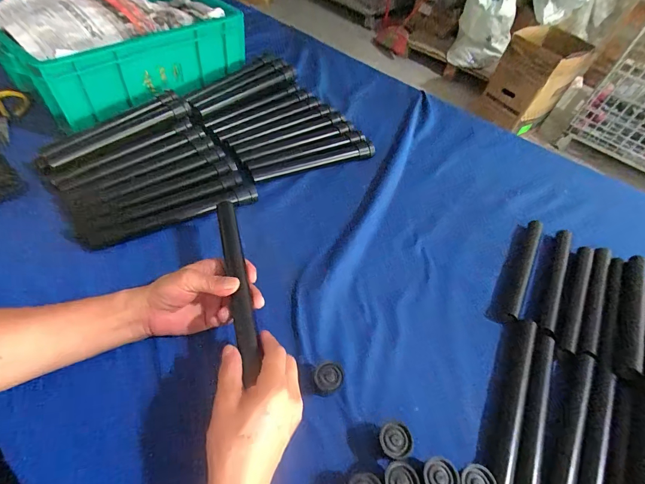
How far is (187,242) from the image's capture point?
21.23 inches

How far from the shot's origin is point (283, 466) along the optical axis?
0.352 metres

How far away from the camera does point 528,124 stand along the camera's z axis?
1.838 m

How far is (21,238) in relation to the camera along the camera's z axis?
0.504m

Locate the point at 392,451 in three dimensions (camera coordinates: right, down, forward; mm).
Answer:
(71, 214, 345)

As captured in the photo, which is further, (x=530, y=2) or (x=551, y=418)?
(x=530, y=2)

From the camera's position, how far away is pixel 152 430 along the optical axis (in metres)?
0.379

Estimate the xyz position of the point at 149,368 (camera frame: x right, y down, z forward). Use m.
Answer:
(-0.205, 0.149, 0.400)

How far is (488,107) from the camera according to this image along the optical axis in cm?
183.7

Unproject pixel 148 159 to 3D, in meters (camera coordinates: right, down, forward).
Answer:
(-0.297, -0.140, 0.576)

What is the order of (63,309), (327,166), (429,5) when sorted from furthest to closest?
(429,5), (327,166), (63,309)

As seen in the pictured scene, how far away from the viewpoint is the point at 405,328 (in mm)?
457

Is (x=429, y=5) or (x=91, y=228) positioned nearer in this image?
(x=91, y=228)

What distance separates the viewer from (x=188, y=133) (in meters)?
0.619

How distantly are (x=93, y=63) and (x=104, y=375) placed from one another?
46.7 centimetres

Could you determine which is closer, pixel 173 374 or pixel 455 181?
pixel 173 374

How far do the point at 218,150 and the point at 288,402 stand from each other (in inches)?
17.76

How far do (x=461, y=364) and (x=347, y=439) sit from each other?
0.172 metres

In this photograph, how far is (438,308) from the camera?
0.476 metres

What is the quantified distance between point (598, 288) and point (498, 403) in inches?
10.29

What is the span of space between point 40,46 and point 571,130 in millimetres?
2193

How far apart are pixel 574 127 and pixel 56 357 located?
7.351 feet

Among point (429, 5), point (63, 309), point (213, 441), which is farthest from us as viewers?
point (429, 5)
